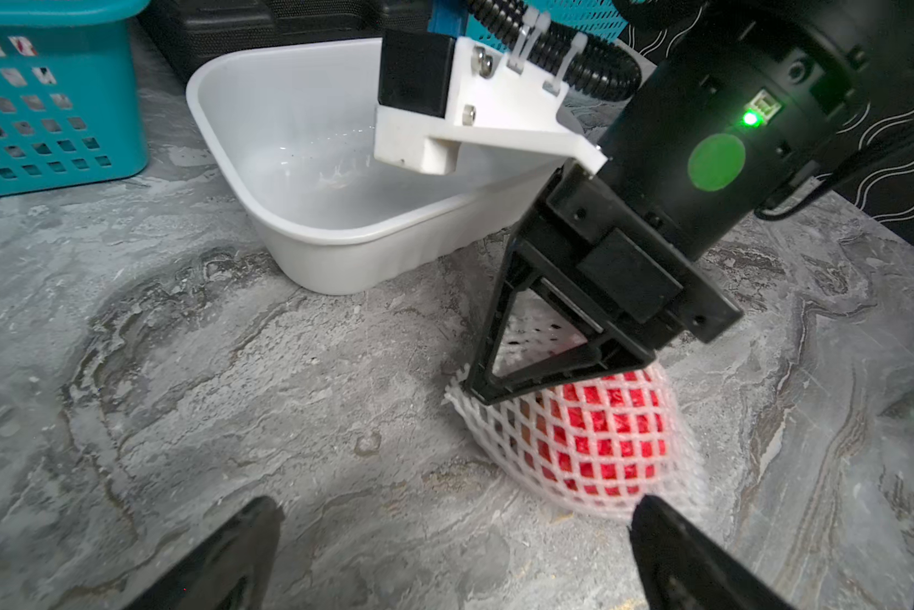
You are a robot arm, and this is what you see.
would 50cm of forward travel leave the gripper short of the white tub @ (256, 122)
no
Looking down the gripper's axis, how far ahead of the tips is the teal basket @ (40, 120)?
14.5cm
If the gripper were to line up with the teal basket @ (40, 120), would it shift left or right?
left
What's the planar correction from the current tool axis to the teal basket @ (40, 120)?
left by 21.3cm, up by 8.5cm
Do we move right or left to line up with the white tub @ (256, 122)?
left
